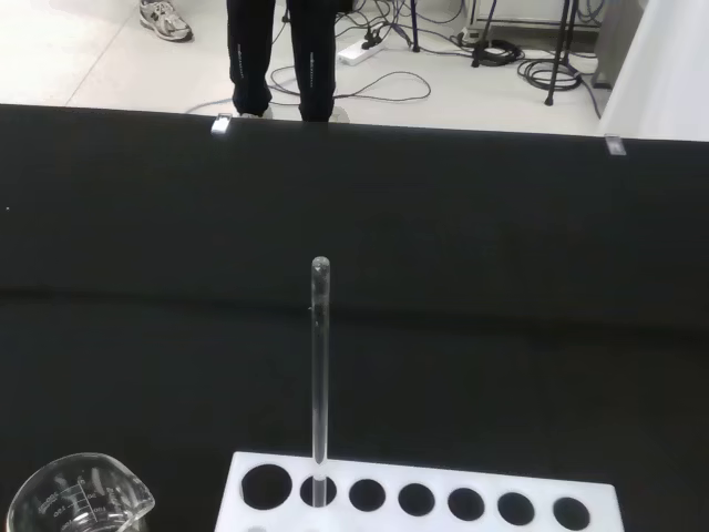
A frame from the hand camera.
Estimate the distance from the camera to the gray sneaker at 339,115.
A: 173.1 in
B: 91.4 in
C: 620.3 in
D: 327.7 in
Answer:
B: 91.4 in
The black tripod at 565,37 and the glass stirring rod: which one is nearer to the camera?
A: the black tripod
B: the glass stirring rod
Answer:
B: the glass stirring rod
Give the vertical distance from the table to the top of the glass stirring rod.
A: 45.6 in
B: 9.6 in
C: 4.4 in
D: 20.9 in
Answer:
B: 9.6 in
